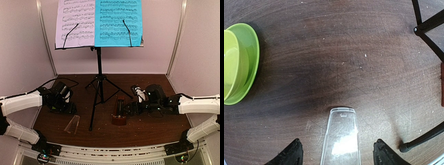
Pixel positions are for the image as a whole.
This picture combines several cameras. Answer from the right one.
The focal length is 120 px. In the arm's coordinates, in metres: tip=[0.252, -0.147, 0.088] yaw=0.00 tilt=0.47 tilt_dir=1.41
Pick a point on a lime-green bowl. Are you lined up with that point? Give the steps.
Lime-green bowl: pixel (240, 61)
Where the gripper would land: (334, 122)
Error right in the image ≈ -0.127 m
Error up in the image ≈ 0.084 m
Image right, in the arm's axes = (cos(yaw), sin(yaw)) = (cos(0.00), sin(0.00)) = (1.000, 0.000)
Image up, in the arm's axes = (-sin(yaw), cos(yaw)) = (0.000, 1.000)
Move = error right · image right + error up · image up = -0.127 · (1.000, 0.000) + 0.084 · (0.000, 1.000) = (-0.127, 0.084) m
New position = tip + move = (0.252, -0.147) + (-0.127, 0.084) = (0.125, -0.063) m
Distance to move = √((-0.127)² + 0.084²) = 0.152 m
Lined up (within 0.02 m)? 0.152 ≥ 0.02, so no
